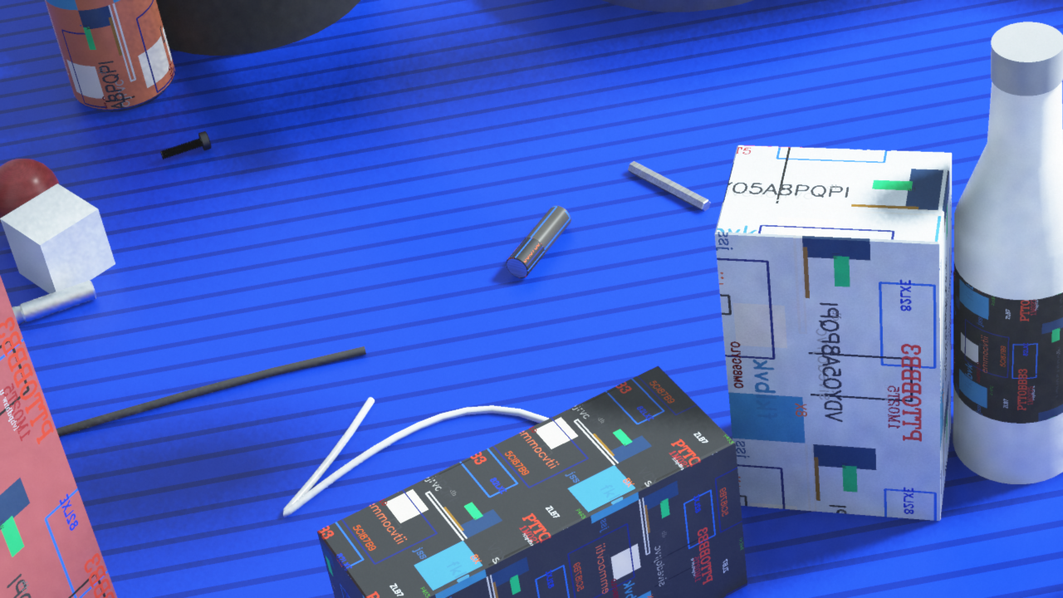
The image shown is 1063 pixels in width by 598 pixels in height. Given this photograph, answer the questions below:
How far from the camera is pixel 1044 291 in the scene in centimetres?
94.5

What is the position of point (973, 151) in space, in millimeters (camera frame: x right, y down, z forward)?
(252, -84, 1223)

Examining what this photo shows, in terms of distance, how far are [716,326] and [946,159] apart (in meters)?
0.22

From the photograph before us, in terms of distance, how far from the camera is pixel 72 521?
99.2 cm

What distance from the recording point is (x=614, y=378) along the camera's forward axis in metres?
1.11

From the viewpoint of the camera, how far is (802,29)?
1.34m

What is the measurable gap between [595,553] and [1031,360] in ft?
0.72

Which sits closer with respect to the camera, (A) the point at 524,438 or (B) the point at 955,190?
(A) the point at 524,438

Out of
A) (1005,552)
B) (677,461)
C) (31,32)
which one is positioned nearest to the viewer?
(677,461)

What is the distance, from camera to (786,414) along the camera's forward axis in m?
0.99

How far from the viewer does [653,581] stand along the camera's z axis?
95.7 centimetres

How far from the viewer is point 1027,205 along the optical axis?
92.5 cm

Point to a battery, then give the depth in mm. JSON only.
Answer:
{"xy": [538, 242], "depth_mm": 1188}

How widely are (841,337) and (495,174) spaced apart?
14.28 inches

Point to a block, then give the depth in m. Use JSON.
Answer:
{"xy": [58, 240], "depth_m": 1.204}

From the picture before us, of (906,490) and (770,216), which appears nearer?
(770,216)

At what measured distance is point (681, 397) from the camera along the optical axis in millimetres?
960

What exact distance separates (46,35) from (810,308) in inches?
27.48

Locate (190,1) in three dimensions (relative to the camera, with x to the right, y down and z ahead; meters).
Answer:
(-0.218, -0.190, 1.374)
